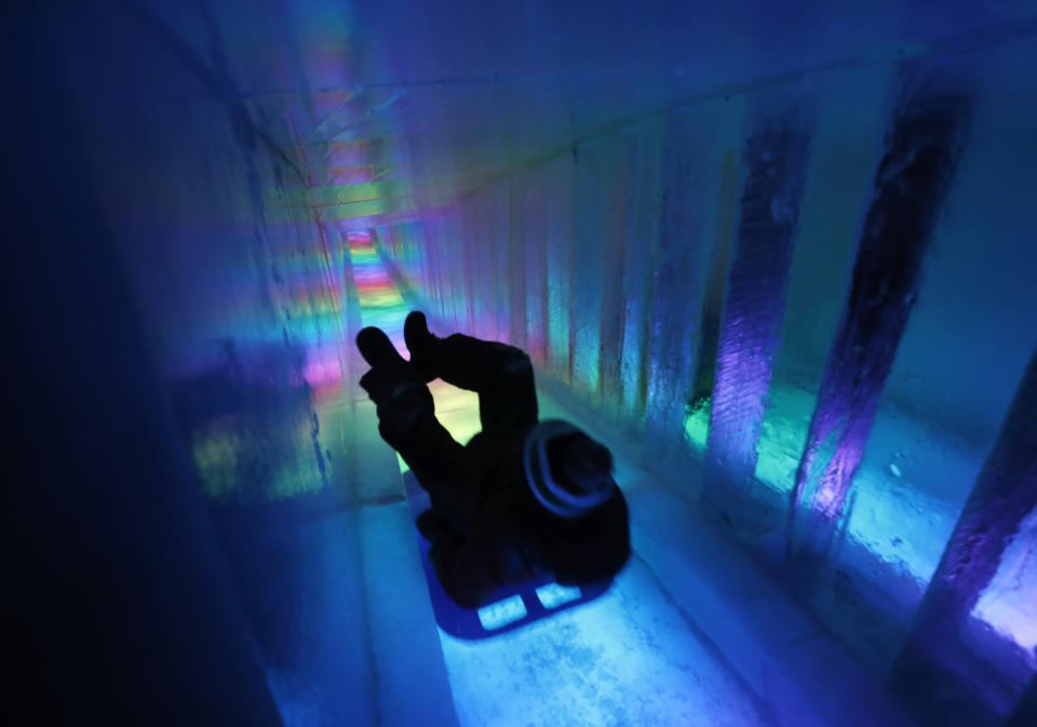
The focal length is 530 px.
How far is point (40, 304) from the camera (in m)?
0.616
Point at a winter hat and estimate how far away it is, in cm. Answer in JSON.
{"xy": [569, 471], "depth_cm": 121.7}
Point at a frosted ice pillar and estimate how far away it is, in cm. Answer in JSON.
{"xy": [875, 303], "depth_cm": 160.0}
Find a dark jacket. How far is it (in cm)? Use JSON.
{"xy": [517, 530], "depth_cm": 135.4}
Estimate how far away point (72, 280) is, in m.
0.637
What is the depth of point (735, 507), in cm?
224.9
